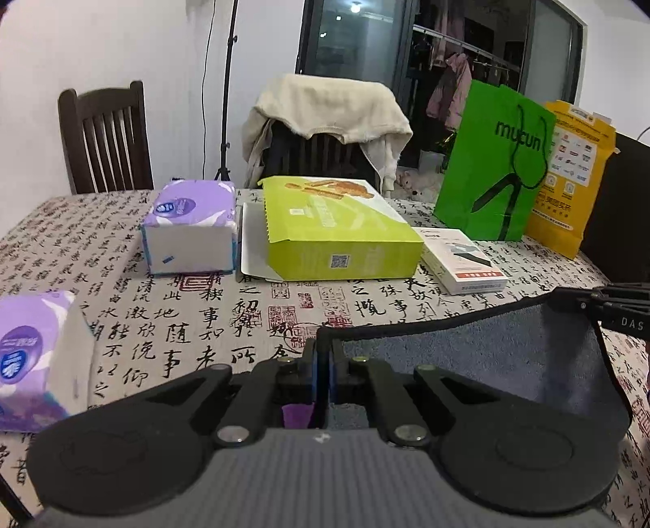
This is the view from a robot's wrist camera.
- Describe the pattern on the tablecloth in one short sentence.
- The tablecloth is covered in black handwritten-style characters with red seal-like stamps on a pale background.
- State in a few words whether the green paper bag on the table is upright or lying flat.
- Upright, leaning slightly
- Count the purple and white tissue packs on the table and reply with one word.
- Two
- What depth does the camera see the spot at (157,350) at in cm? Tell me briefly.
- Along the camera's viewing axis, the spot at (157,350) is 21.5 centimetres out.
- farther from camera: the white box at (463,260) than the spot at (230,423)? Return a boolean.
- True
